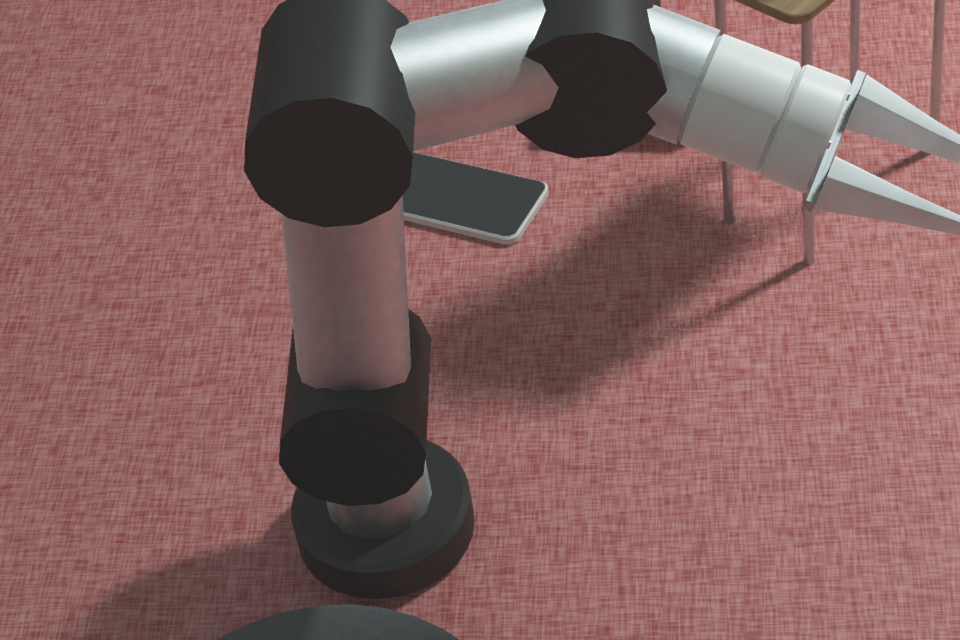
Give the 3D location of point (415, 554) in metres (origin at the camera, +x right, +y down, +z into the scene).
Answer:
(-0.041, 0.149, 1.350)

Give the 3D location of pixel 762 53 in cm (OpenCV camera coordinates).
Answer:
(15.9, -15.0, 119.5)

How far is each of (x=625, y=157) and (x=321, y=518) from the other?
43.1 cm

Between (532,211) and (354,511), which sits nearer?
(354,511)

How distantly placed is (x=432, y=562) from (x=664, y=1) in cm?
63.1

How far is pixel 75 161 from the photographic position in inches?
68.02

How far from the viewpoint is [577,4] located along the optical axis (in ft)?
3.859

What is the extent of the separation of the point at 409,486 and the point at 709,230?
0.390 m

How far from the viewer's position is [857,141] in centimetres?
163.4

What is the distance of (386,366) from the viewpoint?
1262 mm

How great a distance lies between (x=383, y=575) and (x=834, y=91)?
0.423m

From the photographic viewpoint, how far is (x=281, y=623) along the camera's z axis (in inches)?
52.85

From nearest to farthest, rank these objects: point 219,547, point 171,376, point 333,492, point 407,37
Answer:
point 407,37 < point 333,492 < point 219,547 < point 171,376

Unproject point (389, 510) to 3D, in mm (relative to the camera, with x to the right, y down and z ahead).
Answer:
(-57, 121, 1347)

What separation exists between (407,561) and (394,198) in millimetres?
303

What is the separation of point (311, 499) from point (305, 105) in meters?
0.376

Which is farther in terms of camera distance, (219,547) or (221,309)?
(221,309)

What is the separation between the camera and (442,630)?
52.05 inches

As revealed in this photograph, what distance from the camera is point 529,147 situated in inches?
65.92

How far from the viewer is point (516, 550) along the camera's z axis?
1.388 metres

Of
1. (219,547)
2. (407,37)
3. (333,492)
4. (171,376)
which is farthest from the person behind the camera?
(171,376)

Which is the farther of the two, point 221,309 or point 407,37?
point 221,309

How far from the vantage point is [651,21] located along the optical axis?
3.914 feet
